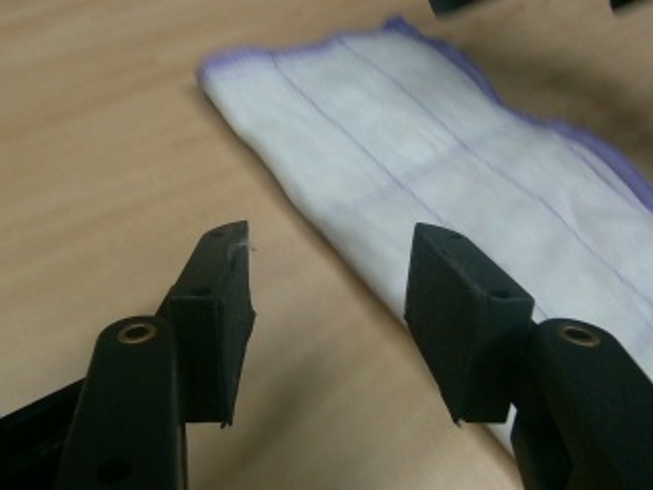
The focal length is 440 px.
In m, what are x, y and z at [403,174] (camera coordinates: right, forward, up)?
(0.032, 0.191, 0.030)

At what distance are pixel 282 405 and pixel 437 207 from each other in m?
0.100

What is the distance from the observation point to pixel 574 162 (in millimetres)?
205

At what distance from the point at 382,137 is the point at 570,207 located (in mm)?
82

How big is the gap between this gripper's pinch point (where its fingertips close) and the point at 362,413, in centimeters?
4.8

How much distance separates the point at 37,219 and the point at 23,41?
0.115 meters

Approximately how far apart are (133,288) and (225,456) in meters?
0.061

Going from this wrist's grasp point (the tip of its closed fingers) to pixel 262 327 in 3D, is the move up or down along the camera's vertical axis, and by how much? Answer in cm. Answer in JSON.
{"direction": "down", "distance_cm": 1.9}

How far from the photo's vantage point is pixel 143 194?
0.537 feet

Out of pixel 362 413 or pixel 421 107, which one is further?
pixel 421 107

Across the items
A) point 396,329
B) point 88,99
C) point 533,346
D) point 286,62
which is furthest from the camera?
point 286,62

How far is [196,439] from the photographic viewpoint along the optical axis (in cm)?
12.0

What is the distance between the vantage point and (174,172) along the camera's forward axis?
0.173m

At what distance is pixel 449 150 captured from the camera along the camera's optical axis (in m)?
0.206

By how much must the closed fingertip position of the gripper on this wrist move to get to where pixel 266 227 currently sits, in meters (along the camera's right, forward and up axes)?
(-0.023, 0.052, 0.014)

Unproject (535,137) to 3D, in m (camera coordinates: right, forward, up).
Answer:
(0.097, 0.214, 0.050)

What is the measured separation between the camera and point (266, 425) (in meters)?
0.125

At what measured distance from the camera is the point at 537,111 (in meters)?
0.245

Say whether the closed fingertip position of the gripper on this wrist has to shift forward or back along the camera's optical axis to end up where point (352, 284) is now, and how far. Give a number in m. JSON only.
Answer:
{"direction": "forward", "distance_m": 0.045}

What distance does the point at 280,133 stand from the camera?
0.190m

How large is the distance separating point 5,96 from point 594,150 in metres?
0.266

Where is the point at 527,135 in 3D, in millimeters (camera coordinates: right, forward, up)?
(94, 217, 52)

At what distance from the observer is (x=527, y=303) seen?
0.074m

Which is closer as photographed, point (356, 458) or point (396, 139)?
point (356, 458)

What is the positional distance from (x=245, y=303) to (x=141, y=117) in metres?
0.131

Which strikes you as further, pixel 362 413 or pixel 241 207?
pixel 241 207

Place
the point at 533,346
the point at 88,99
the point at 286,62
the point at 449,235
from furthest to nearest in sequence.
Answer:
the point at 286,62
the point at 88,99
the point at 449,235
the point at 533,346
